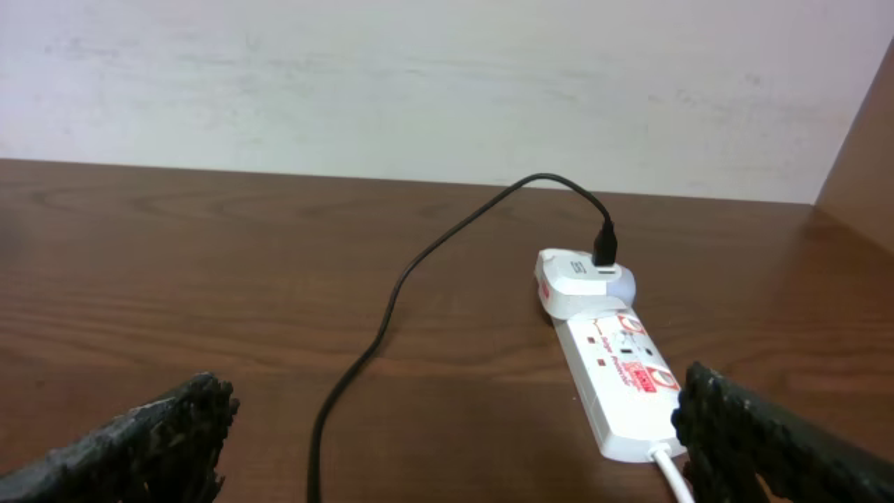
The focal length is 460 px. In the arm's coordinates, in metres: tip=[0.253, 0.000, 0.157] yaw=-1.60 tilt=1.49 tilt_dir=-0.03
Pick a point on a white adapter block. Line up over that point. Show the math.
White adapter block: pixel (580, 280)
Where the gripper would land: below the picture
Offset right in the picture ≈ 0.104 m
Offset up in the picture ≈ 0.219 m
Picture right, in the arm's axes = (cos(yaw), sin(yaw)) = (cos(-1.60), sin(-1.60)) = (-0.029, -1.000)
Picture up, in the arm's axes = (-sin(yaw), cos(yaw)) = (1.000, -0.029)
Move = offset right · picture right + offset up · picture up = 0.104 · (-0.029, -1.000) + 0.219 · (1.000, -0.029) = (0.216, -0.110) m
Target = tip + move = (0.253, 0.000) + (0.216, -0.110) = (0.469, -0.110) m
Length of the move = √(0.216² + (-0.110)²) = 0.242 m
Lined up before the move (within 0.02 m)? 0.242 ≥ 0.02, so no
